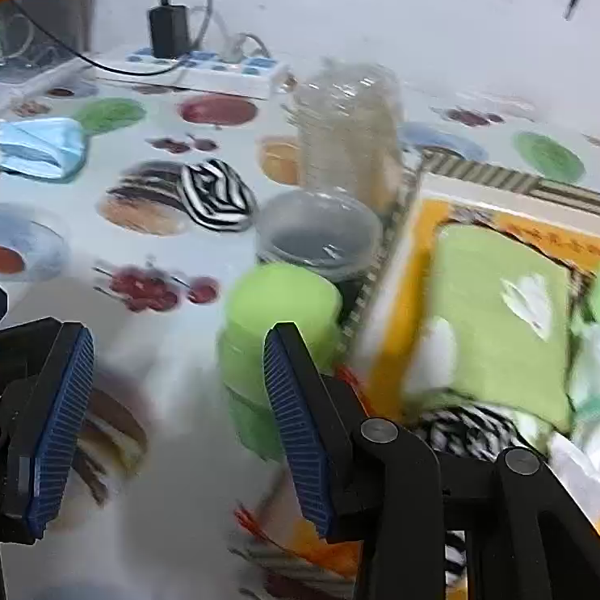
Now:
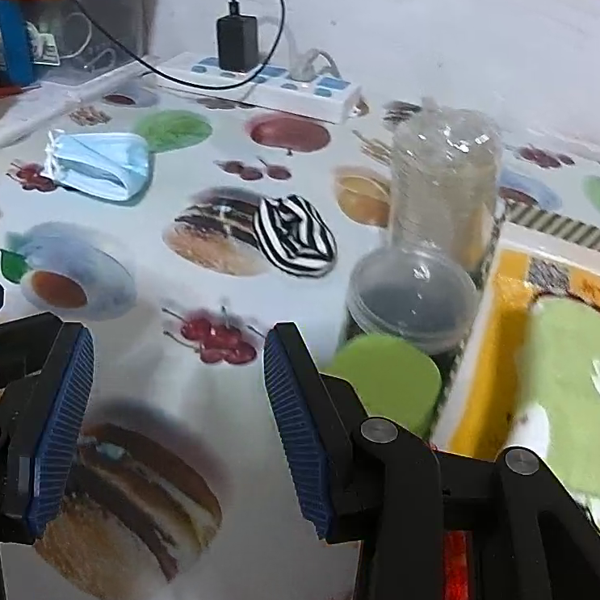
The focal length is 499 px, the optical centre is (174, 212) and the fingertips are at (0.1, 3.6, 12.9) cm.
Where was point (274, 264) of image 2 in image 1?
[196, 222]
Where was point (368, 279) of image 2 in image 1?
[274, 220]
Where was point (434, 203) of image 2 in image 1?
[333, 148]
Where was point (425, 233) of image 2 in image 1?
[330, 178]
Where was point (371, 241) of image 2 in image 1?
[284, 192]
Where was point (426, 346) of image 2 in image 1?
[330, 274]
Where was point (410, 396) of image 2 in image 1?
[308, 315]
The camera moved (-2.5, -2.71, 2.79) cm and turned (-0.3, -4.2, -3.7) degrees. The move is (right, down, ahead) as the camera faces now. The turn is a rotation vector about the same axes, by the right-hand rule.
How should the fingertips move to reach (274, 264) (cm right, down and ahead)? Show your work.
Match in image 1: (196, 222)
Lens distortion: small
Without the rotation = (196, 222) rotated by (0.3, 4.2, 3.7) degrees = (232, 222)
Shift in x = 232 - 274 = -42 px
Pixels from centre = 232 - 174 = 58 px
Depth = (focal length * move right - pixels from centre * move ahead) / shift = (499 * (-2.5) - 58 * 2.79) / (-42) = (-1247.5 - 161.82) / (-42) = -1409.32 / (-42) = 33.6 cm
Right of the camera ~ 6.9 cm
Down from the camera ~ 3.6 cm
From the fingertips = (right, down, depth) - fingertips = (6.9, 3.6, 33.6) - (0.1, 3.6, 12.9) = (6.8, 0.0, 20.7) cm
Between the fingers? no
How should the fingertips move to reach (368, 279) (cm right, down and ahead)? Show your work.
Match in image 1: (274, 220)
Lens distortion: too large to triangulate
Depth by eye ~ 23.6 cm
Right of the camera ~ 9.8 cm
Down from the camera ~ 3.4 cm
From the fingertips = (right, down, depth) - fingertips = (9.8, 3.4, 23.6) - (0.1, 3.6, 12.9) = (9.7, -0.2, 10.7) cm
Between the fingers? no
